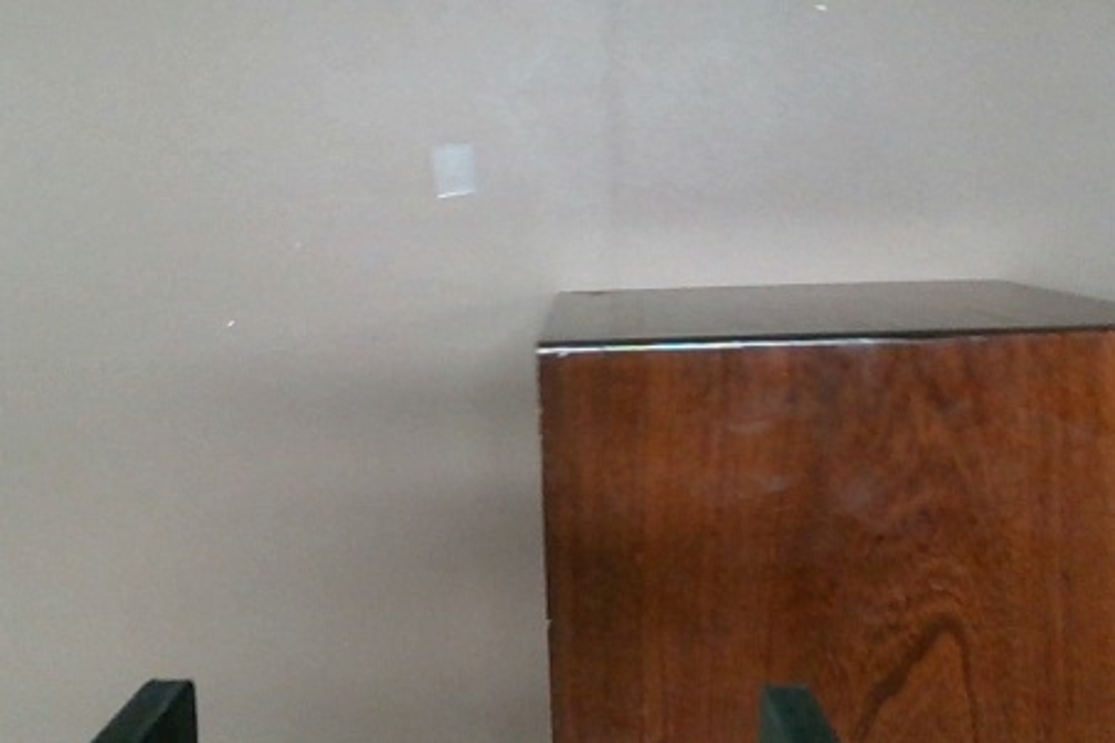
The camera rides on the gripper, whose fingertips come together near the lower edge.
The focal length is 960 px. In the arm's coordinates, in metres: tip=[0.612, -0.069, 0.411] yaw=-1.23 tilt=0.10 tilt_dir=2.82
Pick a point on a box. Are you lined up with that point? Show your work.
Box: pixel (881, 559)
Where the gripper would land: (547, 416)
Offset right in the picture ~ 0.128 m
Offset up in the picture ~ -0.058 m
Picture right, in the arm's axes = (cos(yaw), sin(yaw)) = (cos(-1.23), sin(-1.23)) = (0.334, -0.942)
Picture up, in the arm's axes = (-sin(yaw), cos(yaw)) = (0.942, 0.334)
Move = offset right * picture right + offset up * picture up = 0.128 * (0.334, -0.942) + (-0.058) * (0.942, 0.334) = (-0.012, -0.140) m
Target = tip + move = (0.612, -0.069) + (-0.012, -0.140) = (0.600, -0.209) m
Distance to move = sqrt((-0.012)**2 + (-0.140)**2) = 0.141 m
Lined up (within 0.02 m)? 0.141 >= 0.02, so no
